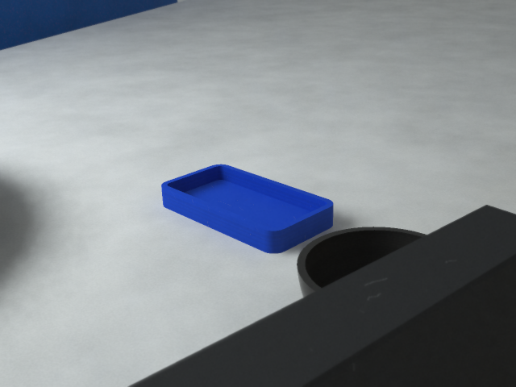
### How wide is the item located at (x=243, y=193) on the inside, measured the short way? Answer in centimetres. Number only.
3.8

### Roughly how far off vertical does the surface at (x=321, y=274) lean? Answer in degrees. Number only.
16

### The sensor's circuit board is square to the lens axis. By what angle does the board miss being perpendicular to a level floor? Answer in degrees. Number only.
23

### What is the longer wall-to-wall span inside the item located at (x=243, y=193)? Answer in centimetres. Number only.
7.7

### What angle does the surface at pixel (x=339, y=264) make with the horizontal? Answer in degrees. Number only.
75

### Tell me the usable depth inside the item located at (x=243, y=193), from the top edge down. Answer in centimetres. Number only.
0.8

